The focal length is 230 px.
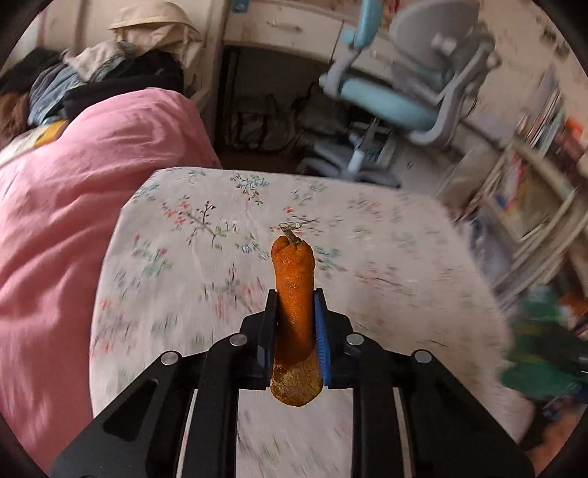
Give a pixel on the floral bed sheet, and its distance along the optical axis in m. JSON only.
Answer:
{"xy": [205, 235], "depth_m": 0.204}

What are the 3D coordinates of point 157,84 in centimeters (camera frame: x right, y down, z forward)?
(-31.6, -36.3, 36.8)

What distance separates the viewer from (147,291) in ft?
0.502

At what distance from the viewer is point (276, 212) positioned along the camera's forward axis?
24.5 centimetres

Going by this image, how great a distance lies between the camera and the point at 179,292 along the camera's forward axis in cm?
16.3

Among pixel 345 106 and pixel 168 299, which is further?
pixel 345 106

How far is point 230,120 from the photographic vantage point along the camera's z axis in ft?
3.186

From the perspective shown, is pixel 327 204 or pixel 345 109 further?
pixel 345 109

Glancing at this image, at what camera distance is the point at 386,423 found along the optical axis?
4.0 cm

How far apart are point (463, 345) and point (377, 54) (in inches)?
37.39

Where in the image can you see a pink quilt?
[73,177]

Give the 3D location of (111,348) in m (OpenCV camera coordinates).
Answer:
(-0.134, 0.081, 0.114)

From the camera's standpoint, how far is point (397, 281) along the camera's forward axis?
231mm

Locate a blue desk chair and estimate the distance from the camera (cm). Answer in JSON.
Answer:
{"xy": [396, 92], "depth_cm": 47.1}

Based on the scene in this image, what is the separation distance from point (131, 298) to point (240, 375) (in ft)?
0.450

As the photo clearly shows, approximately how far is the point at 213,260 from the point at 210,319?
0.055 meters

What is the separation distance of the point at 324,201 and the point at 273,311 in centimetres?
20.2

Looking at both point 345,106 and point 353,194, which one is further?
point 345,106

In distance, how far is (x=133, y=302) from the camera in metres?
0.143

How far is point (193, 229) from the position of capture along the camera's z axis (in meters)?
0.204
